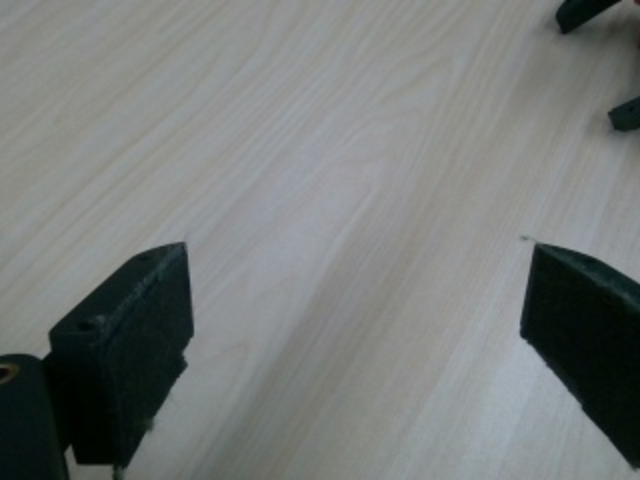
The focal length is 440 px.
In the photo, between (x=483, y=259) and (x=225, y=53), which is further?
(x=225, y=53)

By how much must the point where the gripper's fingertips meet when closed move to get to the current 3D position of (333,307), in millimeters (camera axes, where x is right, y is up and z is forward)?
(-3, -27, 112)

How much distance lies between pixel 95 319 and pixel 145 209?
195 millimetres

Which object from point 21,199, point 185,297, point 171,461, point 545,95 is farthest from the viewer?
point 545,95

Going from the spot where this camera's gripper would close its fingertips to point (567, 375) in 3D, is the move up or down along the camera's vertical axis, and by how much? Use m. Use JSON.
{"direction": "down", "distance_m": 0.018}

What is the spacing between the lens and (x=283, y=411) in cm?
20.3

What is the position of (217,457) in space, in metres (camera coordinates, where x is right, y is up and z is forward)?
(-0.046, -0.098, 0.194)

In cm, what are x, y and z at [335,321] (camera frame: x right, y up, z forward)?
(0.8, -4.2, 22.3)

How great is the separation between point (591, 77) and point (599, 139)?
0.186ft

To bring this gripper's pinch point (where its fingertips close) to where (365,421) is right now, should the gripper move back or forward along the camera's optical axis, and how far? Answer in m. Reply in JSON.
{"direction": "forward", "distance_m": 0.089}

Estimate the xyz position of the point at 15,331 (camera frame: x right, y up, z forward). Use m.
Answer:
(-0.153, -0.046, 0.216)

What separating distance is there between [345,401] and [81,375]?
0.526 feet

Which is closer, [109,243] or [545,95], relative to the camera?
[109,243]

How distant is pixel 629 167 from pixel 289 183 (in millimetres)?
213

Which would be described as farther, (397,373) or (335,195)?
(335,195)

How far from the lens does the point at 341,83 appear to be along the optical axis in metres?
0.294

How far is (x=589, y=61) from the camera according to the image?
12.27 inches

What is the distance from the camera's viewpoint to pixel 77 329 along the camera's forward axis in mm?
64

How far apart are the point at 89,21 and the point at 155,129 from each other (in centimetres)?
11.7

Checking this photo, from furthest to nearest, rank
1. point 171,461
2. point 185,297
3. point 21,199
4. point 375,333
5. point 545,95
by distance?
point 545,95 → point 21,199 → point 375,333 → point 171,461 → point 185,297

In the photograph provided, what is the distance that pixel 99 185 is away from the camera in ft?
0.830

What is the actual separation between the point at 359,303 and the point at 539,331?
0.457ft

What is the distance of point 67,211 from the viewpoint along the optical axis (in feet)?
0.805

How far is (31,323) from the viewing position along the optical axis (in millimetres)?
218

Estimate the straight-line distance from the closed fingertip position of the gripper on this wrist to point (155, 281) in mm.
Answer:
52

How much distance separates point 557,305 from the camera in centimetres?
8.5

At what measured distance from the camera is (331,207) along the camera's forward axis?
251mm
